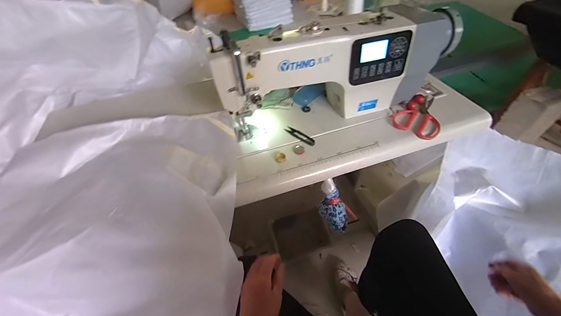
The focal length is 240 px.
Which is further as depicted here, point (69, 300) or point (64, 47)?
point (64, 47)

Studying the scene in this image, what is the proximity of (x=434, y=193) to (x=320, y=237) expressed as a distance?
0.62 metres

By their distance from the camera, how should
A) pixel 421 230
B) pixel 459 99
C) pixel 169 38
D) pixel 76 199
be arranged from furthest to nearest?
pixel 169 38
pixel 459 99
pixel 421 230
pixel 76 199

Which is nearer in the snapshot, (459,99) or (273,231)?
(459,99)

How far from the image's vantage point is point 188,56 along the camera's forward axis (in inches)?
40.32

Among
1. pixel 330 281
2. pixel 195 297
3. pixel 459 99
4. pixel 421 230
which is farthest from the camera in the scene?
pixel 330 281

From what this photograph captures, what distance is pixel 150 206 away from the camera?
506mm

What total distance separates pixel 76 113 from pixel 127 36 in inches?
12.16

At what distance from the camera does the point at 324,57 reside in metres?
0.53

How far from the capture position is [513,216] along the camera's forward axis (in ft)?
2.19

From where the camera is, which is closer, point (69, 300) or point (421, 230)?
point (69, 300)

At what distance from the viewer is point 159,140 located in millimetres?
648

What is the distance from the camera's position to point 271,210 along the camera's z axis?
1.21m

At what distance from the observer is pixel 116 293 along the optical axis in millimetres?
468

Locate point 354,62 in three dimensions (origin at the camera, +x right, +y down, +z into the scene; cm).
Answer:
(17.0, -22.0, 55.0)

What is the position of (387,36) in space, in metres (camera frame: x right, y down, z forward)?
(0.238, -0.270, 0.533)

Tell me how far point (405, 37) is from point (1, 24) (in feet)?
3.24

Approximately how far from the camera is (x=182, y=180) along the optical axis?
0.52 meters

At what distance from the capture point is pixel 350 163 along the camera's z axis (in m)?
0.59

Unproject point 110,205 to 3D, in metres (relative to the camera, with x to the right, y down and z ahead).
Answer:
(-0.373, 0.105, 0.526)

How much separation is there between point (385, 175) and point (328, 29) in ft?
3.91

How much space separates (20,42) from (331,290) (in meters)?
1.39

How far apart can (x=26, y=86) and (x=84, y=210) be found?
47.8 cm
